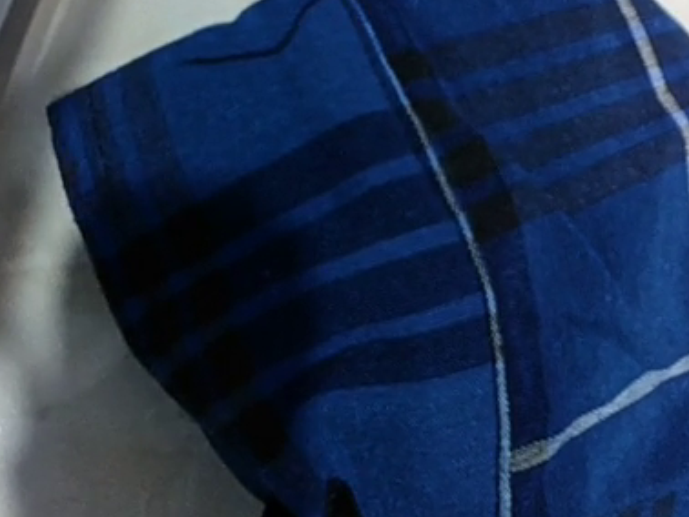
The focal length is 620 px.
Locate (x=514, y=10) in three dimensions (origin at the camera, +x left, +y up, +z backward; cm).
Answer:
(-3.2, 4.5, -10.5)

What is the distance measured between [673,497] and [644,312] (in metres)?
0.044

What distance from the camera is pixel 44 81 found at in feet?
0.321

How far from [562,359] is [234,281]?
0.056 metres

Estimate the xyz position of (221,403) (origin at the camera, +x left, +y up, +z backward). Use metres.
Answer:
(0.019, -0.023, -0.097)

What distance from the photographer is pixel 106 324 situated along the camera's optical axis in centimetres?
9.8

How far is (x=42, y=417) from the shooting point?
9.5 centimetres

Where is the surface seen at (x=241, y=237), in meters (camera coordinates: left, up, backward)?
(0.016, 0.003, -0.098)

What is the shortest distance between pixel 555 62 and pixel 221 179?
6.3 centimetres

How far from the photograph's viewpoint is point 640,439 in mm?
103

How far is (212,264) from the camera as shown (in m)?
0.098

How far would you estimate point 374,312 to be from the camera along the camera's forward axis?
0.097 m

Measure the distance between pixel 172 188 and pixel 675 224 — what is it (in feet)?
0.293

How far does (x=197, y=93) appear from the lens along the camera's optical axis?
100 millimetres

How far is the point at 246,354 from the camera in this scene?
0.096 m

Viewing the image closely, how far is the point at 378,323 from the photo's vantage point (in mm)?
97

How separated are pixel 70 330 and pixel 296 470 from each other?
0.143 feet

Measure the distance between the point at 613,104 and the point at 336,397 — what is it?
7.1 cm
